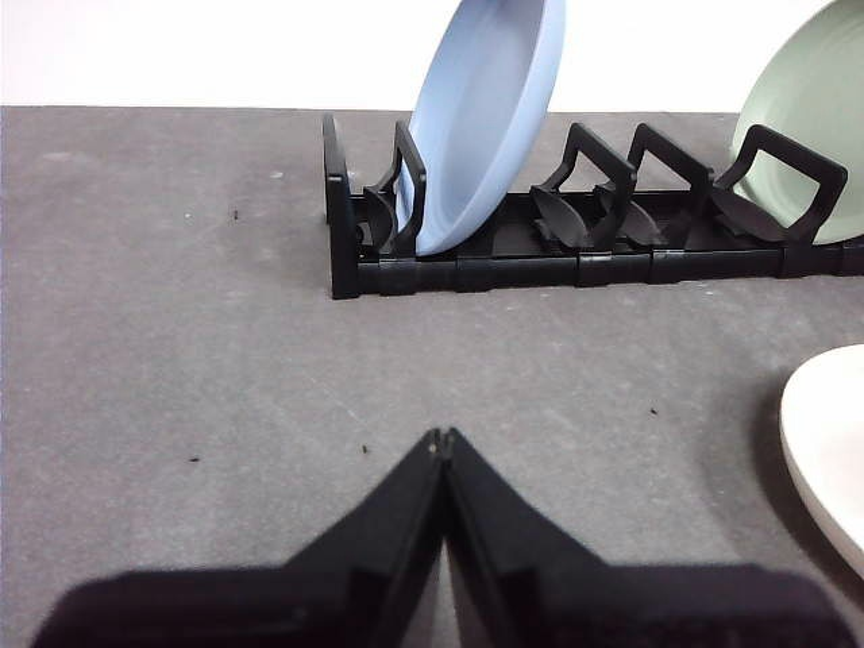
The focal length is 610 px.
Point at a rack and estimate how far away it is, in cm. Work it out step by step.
Location: (613, 232)
Edges: (590, 130), (597, 285)
Span in pixels = sqrt((597 - 590)^2 + (285 - 130)^2) = 155 px
Real span ≈ 11.4 cm
Depth = focal length * real span / span in pixels = 610 * 11.4 / 155 = 44.9 cm
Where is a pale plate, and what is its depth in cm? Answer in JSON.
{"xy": [820, 411], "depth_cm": 29.4}
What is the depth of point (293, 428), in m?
0.288
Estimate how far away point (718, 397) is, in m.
0.328
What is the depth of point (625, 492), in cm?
27.1
